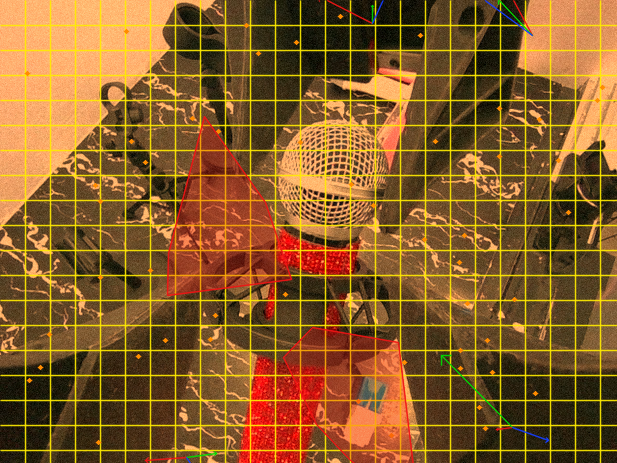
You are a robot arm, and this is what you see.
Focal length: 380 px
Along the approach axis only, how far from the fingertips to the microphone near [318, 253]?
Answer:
approx. 0.022m
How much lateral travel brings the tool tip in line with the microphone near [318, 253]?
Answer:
0.010m right
